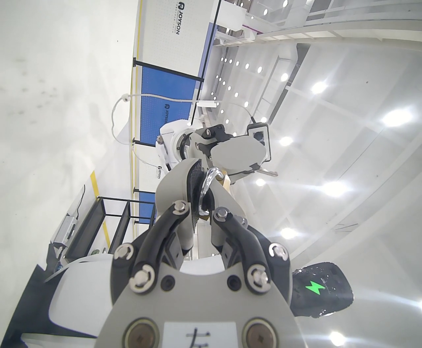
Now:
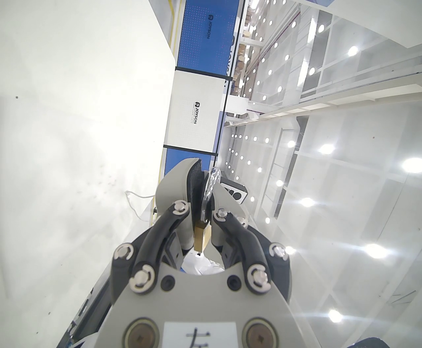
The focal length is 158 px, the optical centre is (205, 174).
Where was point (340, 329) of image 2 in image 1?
[289, 243]
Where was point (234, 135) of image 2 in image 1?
[224, 59]
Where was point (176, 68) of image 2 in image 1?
out of view
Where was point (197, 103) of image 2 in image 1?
[181, 4]
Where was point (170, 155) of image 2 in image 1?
[146, 75]
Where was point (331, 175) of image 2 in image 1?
[314, 117]
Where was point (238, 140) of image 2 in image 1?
[228, 65]
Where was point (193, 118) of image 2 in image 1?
[175, 26]
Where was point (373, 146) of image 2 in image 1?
[363, 91]
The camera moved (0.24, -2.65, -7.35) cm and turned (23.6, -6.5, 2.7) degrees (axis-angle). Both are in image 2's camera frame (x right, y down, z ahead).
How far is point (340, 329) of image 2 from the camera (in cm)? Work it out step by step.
In image 1: (289, 243)
Lens distortion: too large to triangulate
Depth by eye ≈ 523.5 cm
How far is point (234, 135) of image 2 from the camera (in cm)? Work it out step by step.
In image 1: (224, 59)
Lens distortion: small
Without the rotation = (224, 59) rotated by (-23.6, 6.5, -2.7) degrees = (235, 137)
Shift in y = 137 - 135 = 2 px, too small to triangulate
Depth by eye ≈ 1287.2 cm
